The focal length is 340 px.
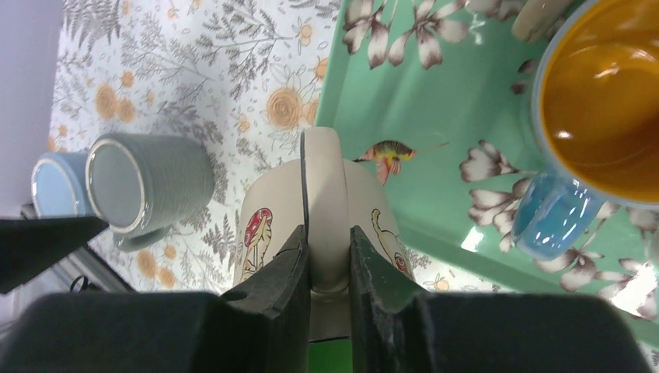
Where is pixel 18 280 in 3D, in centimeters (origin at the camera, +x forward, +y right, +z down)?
(21.2, -20.0, 5.7)

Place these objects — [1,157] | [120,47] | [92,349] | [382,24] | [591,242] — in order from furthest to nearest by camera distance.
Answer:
[1,157], [120,47], [382,24], [591,242], [92,349]

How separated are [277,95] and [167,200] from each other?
0.14 m

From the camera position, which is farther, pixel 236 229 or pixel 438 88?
pixel 236 229

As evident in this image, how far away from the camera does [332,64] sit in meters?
0.28

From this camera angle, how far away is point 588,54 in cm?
20.5

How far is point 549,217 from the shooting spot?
148mm

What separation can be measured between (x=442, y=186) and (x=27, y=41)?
1.978 feet

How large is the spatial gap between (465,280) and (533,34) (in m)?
0.18

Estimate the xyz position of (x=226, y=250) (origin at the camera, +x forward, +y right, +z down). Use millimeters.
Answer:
(385, -122, 69)

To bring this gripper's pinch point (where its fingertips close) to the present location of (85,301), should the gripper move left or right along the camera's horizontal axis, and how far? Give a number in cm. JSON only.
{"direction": "left", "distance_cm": 2.4}

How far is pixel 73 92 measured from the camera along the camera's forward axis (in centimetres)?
46.5

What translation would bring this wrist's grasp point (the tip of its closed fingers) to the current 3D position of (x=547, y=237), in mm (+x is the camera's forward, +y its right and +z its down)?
(1, 98, 3)

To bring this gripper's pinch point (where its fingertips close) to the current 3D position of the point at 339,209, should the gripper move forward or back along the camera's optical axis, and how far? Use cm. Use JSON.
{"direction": "back", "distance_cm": 3.2}

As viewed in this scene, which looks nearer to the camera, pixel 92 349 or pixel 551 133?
pixel 92 349

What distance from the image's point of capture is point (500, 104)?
0.24 meters

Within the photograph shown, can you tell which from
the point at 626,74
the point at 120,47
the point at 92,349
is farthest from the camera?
the point at 120,47

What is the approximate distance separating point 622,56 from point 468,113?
0.297 ft

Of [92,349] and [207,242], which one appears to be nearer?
[92,349]

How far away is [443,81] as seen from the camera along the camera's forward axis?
9.92 inches

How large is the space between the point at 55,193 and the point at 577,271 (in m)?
0.49

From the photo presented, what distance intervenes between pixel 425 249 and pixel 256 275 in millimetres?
206

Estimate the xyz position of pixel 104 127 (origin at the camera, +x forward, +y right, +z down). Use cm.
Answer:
(44.8, -30.7, -8.4)

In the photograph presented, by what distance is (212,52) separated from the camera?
34.8cm

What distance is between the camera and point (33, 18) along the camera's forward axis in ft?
1.54

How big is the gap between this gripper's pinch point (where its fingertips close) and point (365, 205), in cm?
2.0

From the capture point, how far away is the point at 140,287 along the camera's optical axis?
1.542 ft
